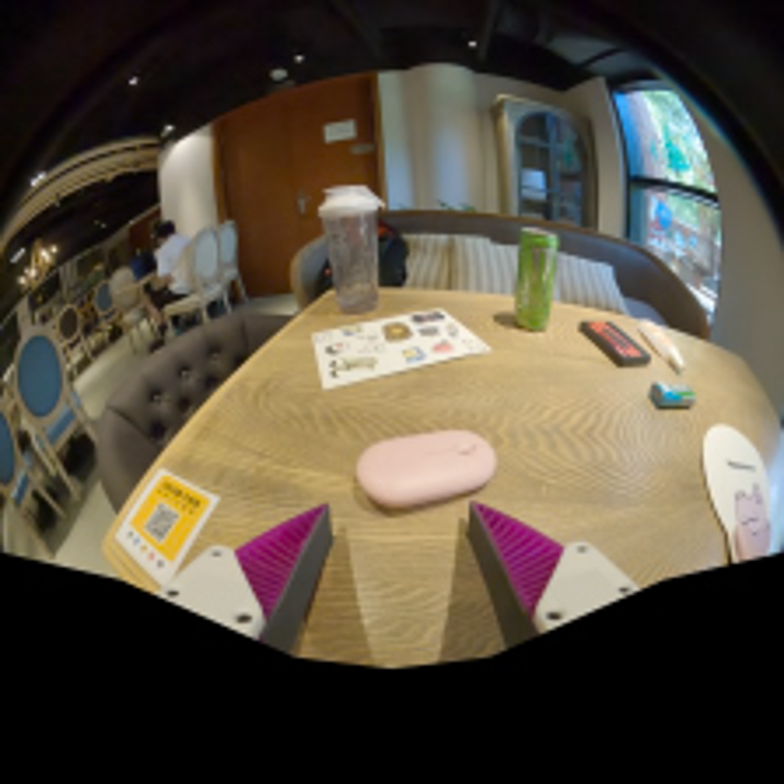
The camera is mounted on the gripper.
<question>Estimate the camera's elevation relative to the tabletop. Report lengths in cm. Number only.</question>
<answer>19.4</answer>
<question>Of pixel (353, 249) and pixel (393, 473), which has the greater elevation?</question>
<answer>pixel (353, 249)</answer>
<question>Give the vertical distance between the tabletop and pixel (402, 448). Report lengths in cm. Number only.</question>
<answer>1.8</answer>
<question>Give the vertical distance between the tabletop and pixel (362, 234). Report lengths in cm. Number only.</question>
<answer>13.7</answer>
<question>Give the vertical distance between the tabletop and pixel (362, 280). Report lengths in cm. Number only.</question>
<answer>6.0</answer>
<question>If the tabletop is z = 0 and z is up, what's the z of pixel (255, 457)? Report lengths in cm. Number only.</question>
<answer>0.0</answer>
